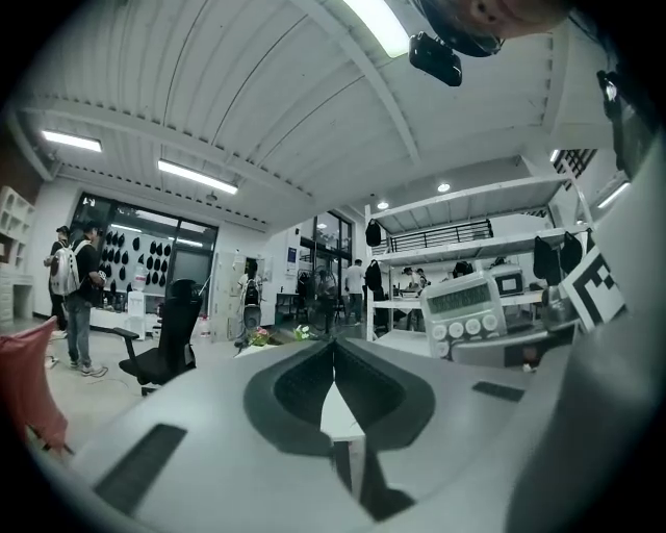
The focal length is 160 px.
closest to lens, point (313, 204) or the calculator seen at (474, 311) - The calculator seen at (474, 311)
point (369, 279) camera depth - 1.3 m
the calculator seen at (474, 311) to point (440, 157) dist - 2.3 m
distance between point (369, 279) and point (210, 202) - 3.6 m
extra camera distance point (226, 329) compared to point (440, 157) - 1.2 m
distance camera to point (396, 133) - 1.5 m
